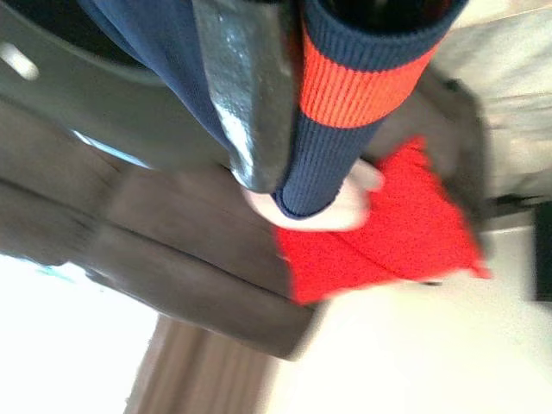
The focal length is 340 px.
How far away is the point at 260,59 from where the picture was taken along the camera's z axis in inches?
2.40

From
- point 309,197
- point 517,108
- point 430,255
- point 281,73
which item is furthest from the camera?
point 517,108

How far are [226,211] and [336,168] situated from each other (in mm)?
949

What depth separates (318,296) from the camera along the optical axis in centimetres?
102.2

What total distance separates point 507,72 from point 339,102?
1127mm

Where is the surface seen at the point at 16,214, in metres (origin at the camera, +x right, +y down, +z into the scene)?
(-0.670, 0.006, 0.873)

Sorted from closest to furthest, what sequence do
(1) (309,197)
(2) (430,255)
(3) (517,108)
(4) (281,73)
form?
(4) (281,73) < (1) (309,197) < (2) (430,255) < (3) (517,108)

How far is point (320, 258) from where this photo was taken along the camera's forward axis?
0.983 meters

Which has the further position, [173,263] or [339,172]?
[173,263]

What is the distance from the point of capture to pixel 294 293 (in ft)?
3.652

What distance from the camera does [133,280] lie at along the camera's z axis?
37.95 inches

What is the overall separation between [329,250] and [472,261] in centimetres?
35.3

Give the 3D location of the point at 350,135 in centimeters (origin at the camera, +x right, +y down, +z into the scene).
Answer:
(1.4, -1.4, 6.4)

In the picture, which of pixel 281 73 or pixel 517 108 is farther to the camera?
pixel 517 108

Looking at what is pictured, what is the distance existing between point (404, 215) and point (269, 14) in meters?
0.807

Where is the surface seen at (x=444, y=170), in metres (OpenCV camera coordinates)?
(0.406, -0.101, 0.817)

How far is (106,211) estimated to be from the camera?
945mm

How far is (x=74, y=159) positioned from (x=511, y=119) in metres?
1.291

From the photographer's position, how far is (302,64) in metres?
0.061

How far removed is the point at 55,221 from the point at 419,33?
104.6 cm

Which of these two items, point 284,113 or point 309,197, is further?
point 309,197

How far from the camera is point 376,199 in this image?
821 mm

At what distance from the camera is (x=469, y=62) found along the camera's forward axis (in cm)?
92.9
